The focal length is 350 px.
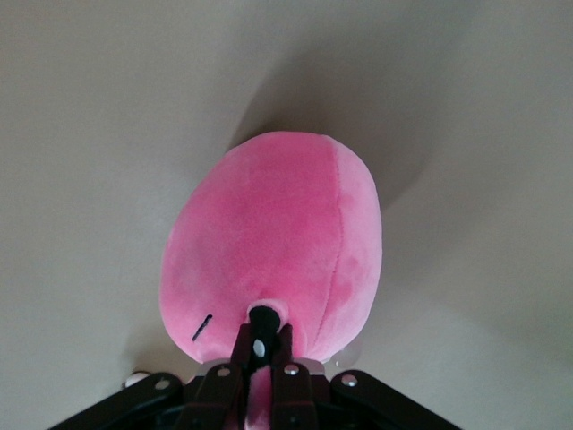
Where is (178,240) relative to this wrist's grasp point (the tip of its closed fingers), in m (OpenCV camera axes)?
(-0.045, -0.047, 0.012)

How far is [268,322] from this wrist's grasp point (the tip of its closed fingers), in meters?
0.035

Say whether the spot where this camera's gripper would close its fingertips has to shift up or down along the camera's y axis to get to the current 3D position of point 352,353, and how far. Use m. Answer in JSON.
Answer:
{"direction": "down", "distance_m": 0.117}

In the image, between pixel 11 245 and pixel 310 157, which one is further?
pixel 11 245

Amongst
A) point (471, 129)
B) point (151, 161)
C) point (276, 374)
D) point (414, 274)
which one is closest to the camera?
point (276, 374)

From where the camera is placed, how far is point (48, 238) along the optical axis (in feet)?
1.183

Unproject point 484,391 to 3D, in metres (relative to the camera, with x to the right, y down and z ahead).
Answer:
(0.275, 0.246, 0.481)

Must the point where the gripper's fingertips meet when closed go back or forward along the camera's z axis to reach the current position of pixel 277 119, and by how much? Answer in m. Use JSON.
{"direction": "forward", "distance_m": 0.113}

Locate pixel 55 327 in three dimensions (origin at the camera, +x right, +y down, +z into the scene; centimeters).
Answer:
(-30.2, 14.4, 44.6)

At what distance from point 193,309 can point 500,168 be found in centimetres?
27.2

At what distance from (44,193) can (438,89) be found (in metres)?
0.360

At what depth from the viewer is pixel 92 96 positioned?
273 millimetres

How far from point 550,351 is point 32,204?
0.608 metres

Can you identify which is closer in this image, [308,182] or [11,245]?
[308,182]

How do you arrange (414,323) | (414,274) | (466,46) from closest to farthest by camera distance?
(466,46)
(414,274)
(414,323)

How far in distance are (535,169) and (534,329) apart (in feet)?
0.724

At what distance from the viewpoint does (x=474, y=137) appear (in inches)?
10.89

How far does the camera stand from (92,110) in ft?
0.917

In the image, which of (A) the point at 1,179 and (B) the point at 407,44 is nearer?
(B) the point at 407,44

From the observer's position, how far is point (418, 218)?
32.3 centimetres

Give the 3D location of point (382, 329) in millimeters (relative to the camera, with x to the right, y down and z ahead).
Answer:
(113, 136, 416)

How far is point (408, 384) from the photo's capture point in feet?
1.578

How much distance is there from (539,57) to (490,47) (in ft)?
0.120

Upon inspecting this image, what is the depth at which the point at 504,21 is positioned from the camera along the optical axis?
230 mm

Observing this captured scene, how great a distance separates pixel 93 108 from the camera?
27.9cm

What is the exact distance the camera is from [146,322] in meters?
0.432

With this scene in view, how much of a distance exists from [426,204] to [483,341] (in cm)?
22.5
